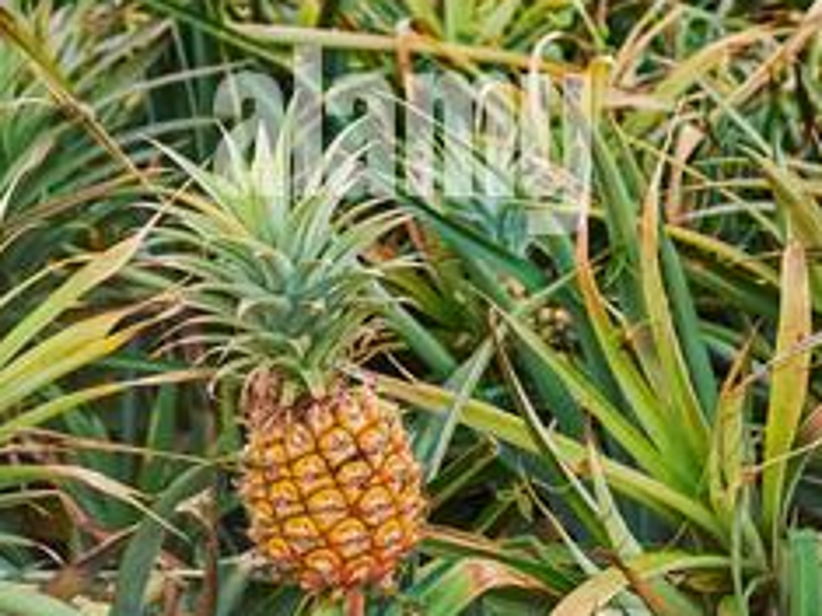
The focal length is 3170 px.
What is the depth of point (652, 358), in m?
2.25
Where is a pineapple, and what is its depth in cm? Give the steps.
Location: (302, 369)
Edges: (260, 138), (355, 589)
Size in pixels = sqrt((355 - 260)^2 + (589 - 138)^2) = 461 px
Actual size ≈ 29.3 cm
Distance from the camera = focal length * actual size / size in pixels = 3170 * 29.3 / 461 = 201.5 cm
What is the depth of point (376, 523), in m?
2.03
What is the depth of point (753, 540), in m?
2.17
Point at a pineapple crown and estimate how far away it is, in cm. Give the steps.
Location: (278, 260)
Edges: (239, 145), (316, 393)
Size in pixels = sqrt((316 - 239)^2 + (393 - 145)^2) = 260 px
Actual size ≈ 16.4 cm
Distance from the camera = focal length * actual size / size in pixels = 3170 * 16.4 / 260 = 200.0 cm
